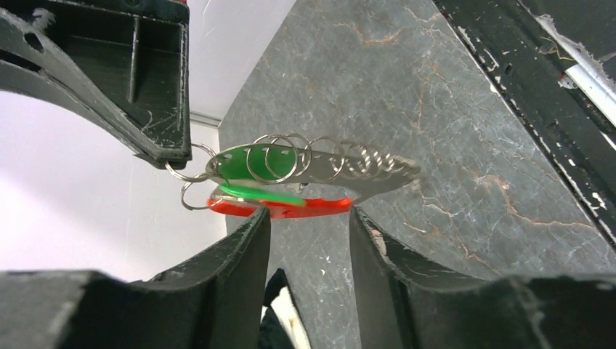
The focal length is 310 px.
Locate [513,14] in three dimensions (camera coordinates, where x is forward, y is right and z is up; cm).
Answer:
(33.3, 21.5, 17.3)

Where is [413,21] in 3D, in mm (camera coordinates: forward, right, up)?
(444, 143, 219)

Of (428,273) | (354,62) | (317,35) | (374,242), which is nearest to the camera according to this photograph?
(428,273)

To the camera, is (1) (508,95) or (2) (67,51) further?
(1) (508,95)

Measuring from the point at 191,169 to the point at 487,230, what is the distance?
0.81 m

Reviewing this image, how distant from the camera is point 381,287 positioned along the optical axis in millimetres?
84

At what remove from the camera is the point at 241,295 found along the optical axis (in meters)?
0.09

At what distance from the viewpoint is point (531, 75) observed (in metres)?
0.31

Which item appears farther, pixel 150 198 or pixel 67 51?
pixel 150 198

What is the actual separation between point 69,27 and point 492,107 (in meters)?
0.36

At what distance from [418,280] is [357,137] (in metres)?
0.44

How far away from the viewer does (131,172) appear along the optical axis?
82.0 centimetres

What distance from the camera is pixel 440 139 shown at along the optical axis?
383 millimetres

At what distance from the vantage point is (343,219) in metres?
0.49

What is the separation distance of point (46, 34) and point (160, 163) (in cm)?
7.8

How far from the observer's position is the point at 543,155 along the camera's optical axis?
29.5 centimetres

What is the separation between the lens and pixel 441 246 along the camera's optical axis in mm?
362

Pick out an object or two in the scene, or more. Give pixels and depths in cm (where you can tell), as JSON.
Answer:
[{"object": "keyring", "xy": [190, 174]}, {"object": "grey strip", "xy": [362, 174]}, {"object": "green-tagged key", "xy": [247, 161], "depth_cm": 14.7}]
